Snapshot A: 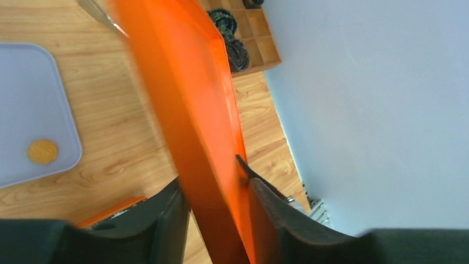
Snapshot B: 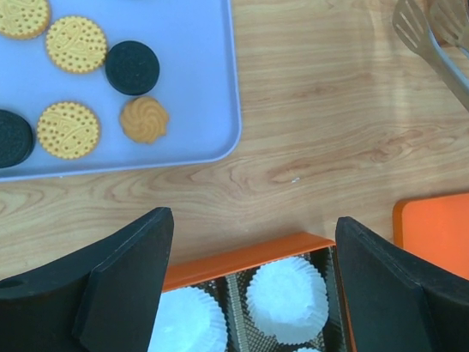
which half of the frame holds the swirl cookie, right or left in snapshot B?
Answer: left
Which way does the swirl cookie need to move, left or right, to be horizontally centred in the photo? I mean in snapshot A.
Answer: right
